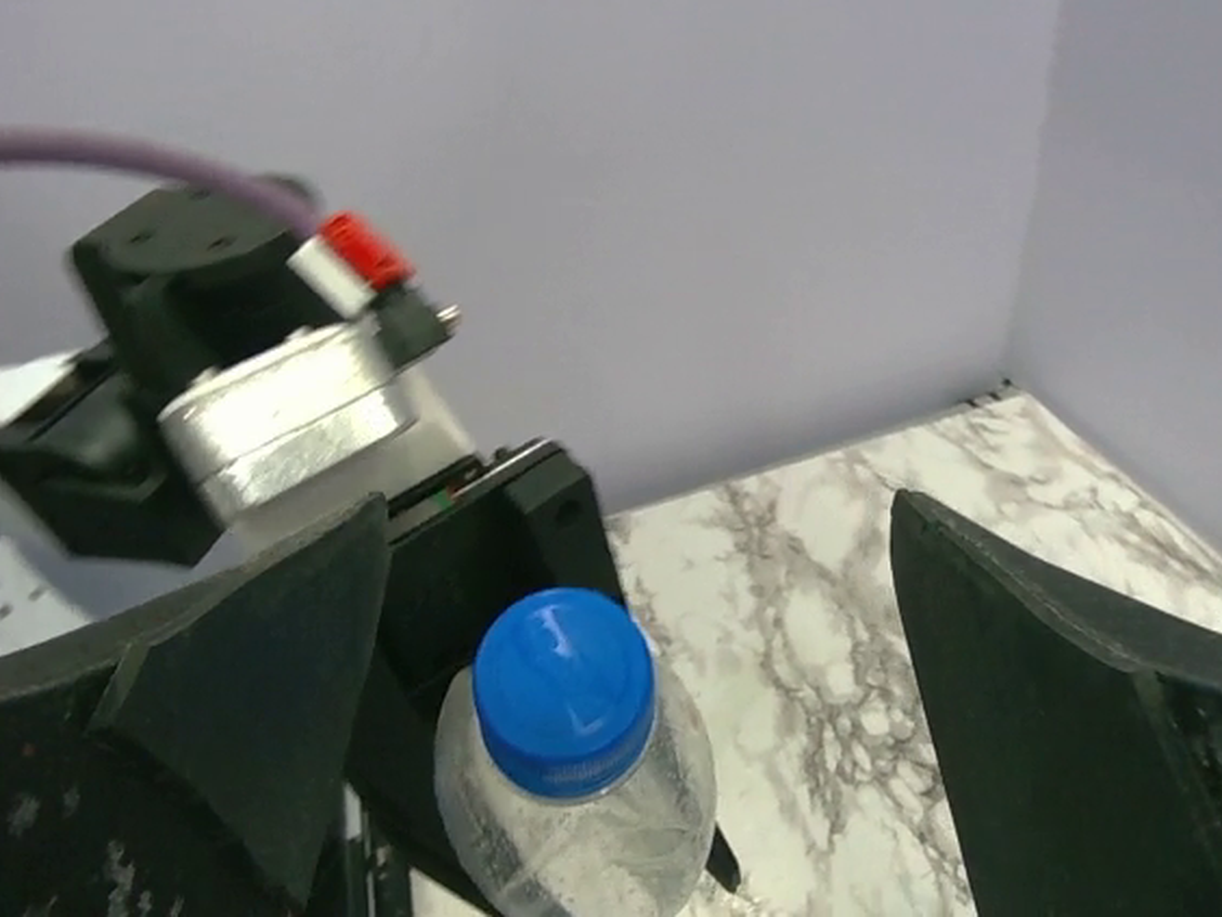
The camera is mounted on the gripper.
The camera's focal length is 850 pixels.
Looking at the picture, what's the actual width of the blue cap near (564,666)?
2.9 centimeters, roughly.

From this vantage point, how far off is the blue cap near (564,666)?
Maybe 13.4 centimeters.

